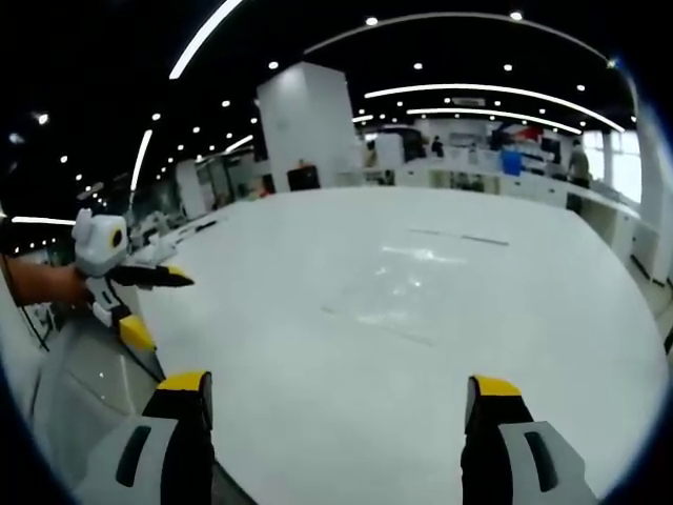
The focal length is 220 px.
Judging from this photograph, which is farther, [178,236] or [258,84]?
[258,84]

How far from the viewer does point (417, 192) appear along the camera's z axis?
3.157ft

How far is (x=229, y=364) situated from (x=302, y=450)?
0.15 meters

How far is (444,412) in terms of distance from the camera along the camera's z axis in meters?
0.15

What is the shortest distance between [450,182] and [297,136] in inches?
108.61

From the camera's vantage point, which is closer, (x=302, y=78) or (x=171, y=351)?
(x=171, y=351)

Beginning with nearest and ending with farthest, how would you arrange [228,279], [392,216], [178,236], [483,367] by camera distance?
[483,367]
[228,279]
[392,216]
[178,236]

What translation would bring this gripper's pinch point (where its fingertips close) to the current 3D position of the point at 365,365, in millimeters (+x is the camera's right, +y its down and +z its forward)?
(19, 49, 96)

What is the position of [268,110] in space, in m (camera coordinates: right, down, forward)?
(-0.992, -2.278, 2.509)

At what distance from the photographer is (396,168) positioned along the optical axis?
2195mm

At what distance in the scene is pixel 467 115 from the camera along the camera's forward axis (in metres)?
3.92

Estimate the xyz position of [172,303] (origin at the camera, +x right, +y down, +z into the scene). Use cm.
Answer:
(-37.1, 7.8, 39.9)

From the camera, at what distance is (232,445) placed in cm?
14.6

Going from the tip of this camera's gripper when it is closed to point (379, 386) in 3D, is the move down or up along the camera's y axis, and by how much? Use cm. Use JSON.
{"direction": "down", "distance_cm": 6.1}

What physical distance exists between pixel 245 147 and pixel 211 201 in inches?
59.02

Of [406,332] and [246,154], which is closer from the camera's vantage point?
[406,332]

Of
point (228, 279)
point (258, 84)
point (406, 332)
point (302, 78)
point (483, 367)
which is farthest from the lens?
point (258, 84)

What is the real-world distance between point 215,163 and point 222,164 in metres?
0.19

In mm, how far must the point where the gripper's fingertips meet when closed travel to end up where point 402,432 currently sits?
98

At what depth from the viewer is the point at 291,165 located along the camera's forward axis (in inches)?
109.36

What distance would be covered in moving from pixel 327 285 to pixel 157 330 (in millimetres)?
349

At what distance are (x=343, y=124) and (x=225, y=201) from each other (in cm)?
331.4

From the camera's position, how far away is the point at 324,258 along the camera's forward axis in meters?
0.47

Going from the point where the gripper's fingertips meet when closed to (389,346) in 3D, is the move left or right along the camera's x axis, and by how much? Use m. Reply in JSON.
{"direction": "right", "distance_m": 0.049}

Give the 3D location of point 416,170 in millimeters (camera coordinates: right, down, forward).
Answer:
(831, -1029, 2074)

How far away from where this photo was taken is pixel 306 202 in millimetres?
1081

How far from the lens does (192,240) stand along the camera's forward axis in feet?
2.88
